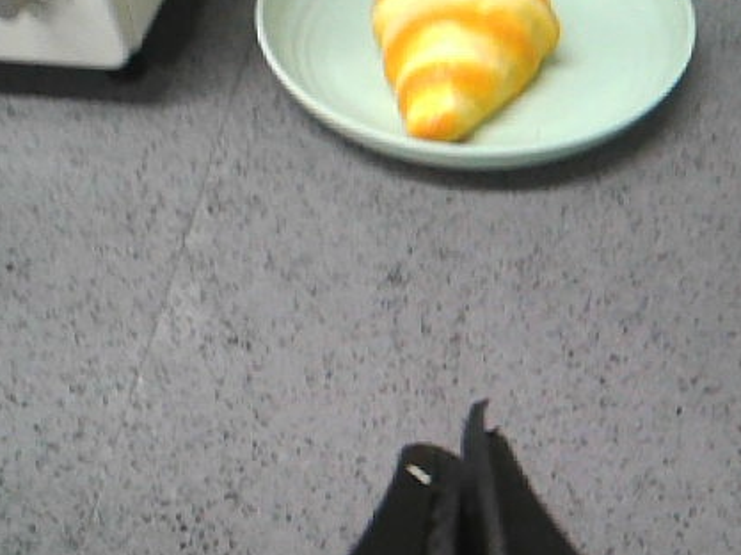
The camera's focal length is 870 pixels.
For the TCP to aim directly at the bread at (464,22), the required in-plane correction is 5 millimeters right and 39 millimeters up.
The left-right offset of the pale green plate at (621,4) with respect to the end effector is 82 millimeters right.
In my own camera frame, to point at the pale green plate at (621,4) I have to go up.
